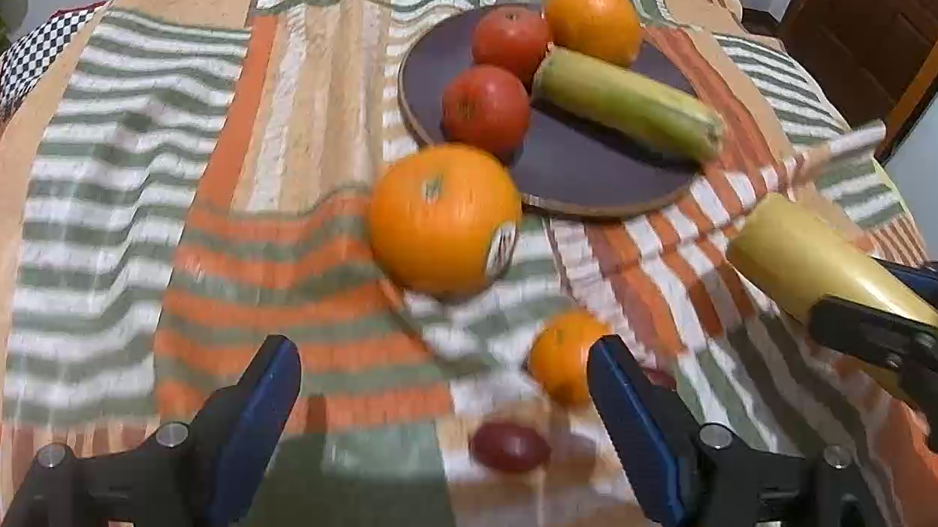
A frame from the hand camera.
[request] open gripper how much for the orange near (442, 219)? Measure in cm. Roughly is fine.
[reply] 6
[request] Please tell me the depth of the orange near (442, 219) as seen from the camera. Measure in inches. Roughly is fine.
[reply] 7
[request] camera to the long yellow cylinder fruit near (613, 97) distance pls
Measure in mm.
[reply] 236
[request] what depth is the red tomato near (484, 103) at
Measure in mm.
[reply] 221
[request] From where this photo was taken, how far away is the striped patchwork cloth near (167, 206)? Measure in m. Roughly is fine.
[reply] 0.20
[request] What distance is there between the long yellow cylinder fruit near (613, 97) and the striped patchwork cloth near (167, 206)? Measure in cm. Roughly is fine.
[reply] 24
